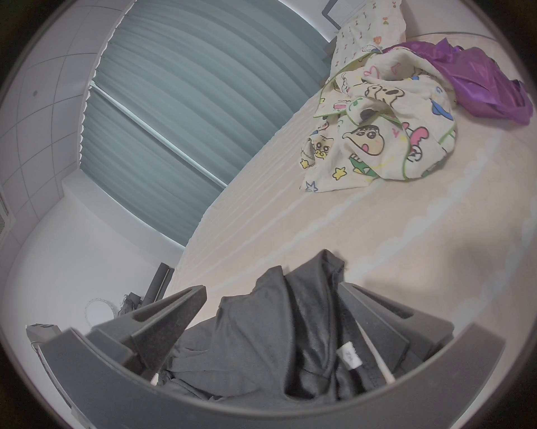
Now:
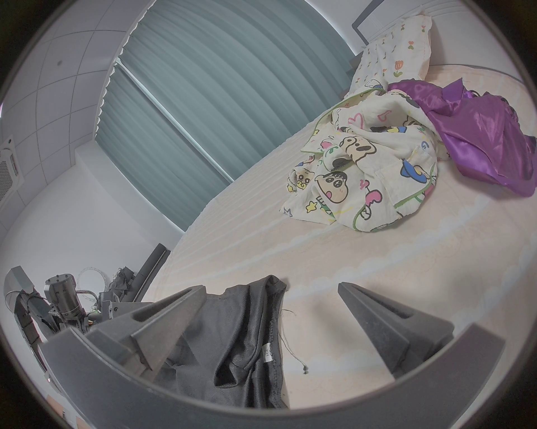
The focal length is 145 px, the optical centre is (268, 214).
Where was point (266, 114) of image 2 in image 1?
[250, 113]
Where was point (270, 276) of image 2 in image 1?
[323, 252]
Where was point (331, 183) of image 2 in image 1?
[365, 136]
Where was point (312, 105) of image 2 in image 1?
[294, 97]
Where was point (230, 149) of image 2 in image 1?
[219, 154]
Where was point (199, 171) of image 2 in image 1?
[191, 181]
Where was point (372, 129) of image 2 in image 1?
[387, 81]
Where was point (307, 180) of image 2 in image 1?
[326, 148]
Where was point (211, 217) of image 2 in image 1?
[212, 224]
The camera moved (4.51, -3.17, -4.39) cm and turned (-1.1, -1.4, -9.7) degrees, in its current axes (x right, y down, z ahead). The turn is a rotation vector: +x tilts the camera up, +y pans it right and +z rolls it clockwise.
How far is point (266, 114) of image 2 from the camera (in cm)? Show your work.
In image 1: (250, 113)
Lens distortion: too large to triangulate
Depth ~ 121.1 cm
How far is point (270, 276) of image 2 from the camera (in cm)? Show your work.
In image 1: (323, 252)
Lens distortion: small
With the camera's turn undone = (323, 252) rotated by (1.1, 1.4, 9.7) degrees = (320, 258)
Disparity in x = 320 - 270 = 50 px
Pixels from centre = 320 - 268 = 52 px
Depth = (focal length * move right - pixels from centre * move ahead) / disparity = (145 * 4.51 - 52 * (-4.39)) / 50 = (653.95 - (-228.28)) / 50 = 882.23 / 50 = 17.6 cm
